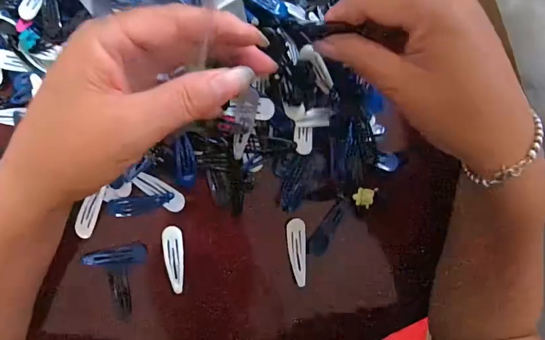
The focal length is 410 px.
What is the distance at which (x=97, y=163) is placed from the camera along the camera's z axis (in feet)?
0.528

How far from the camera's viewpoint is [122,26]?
6.48 inches

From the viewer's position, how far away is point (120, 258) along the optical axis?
10.37 inches

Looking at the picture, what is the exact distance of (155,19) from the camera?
171mm

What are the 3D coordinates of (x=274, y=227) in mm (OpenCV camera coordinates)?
(2, 40, 287)

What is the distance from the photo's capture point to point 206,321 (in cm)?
28.1

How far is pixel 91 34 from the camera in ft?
0.526

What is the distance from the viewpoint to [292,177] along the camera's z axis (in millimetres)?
288

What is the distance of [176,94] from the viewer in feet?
0.551

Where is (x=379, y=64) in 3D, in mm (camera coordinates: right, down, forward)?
(54, -50, 190)

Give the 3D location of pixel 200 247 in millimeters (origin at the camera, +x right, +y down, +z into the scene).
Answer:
(-49, 53, 276)

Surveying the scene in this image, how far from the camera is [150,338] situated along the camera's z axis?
0.274 m
